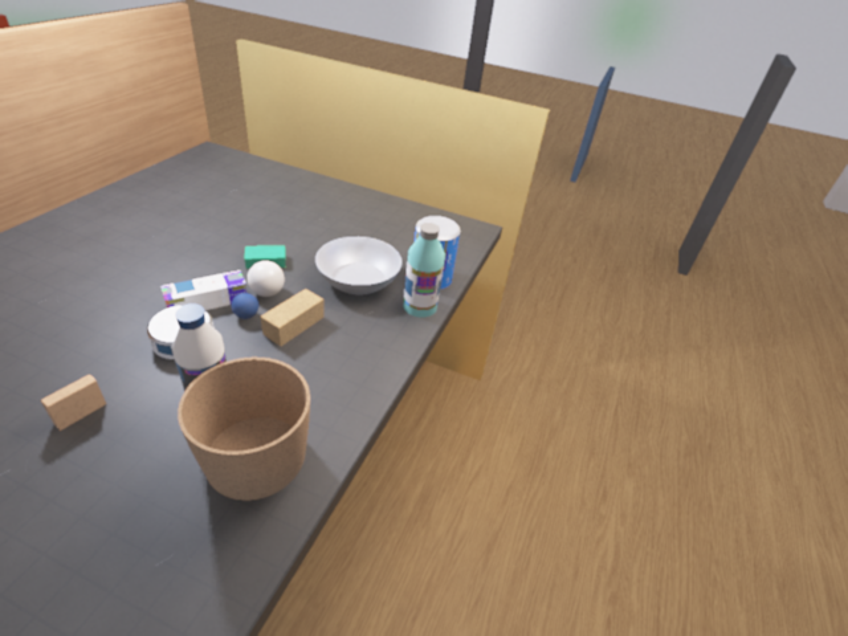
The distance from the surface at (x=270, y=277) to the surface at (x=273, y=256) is 98 mm.
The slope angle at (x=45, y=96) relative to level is 90°.
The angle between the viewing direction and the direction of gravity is 50°.
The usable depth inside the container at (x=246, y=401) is 95 mm.
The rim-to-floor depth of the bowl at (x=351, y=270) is 38 mm.
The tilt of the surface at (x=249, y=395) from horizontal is 84°.
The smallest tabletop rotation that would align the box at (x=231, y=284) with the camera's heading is 56°.
